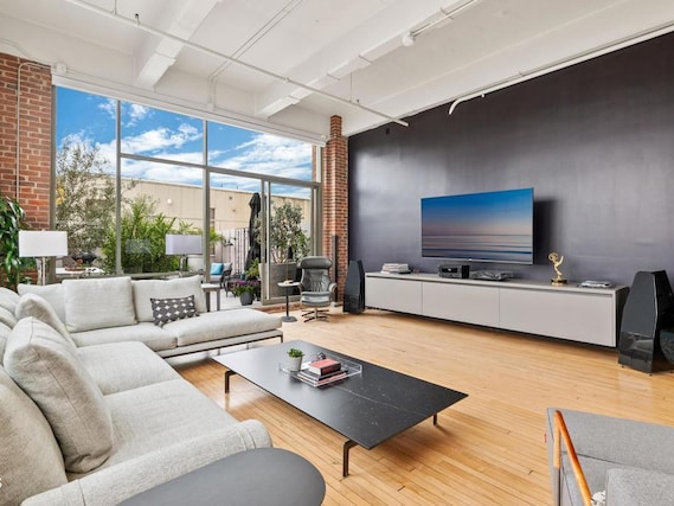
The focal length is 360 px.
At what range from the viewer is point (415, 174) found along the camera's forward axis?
617 cm

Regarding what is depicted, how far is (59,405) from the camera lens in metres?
1.19

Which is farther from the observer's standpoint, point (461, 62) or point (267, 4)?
point (461, 62)

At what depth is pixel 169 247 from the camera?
4.69 meters

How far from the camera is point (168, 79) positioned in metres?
5.16

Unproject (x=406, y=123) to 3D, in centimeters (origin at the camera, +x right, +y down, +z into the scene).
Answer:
(117, -216, 605)

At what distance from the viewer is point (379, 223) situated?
678 centimetres

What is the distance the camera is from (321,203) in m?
7.31

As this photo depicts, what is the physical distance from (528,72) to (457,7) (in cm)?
167

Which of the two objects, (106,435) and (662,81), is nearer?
(106,435)

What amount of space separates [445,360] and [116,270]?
4313mm

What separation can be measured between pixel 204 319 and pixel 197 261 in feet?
7.41

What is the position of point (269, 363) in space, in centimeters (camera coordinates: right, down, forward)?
(-52, 85, 278)

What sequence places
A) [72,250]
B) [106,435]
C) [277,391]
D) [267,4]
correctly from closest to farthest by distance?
1. [106,435]
2. [277,391]
3. [267,4]
4. [72,250]

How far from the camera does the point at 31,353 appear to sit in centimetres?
116

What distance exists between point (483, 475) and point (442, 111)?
5.21m

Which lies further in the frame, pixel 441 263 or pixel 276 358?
pixel 441 263

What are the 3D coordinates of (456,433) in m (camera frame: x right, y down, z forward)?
(0.75, 1.14, 2.29)

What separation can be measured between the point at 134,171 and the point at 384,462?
16.0ft

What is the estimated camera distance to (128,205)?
4.95 m

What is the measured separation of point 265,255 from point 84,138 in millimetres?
3186

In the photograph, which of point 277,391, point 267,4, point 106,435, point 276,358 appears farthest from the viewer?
point 267,4

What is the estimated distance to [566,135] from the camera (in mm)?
4502
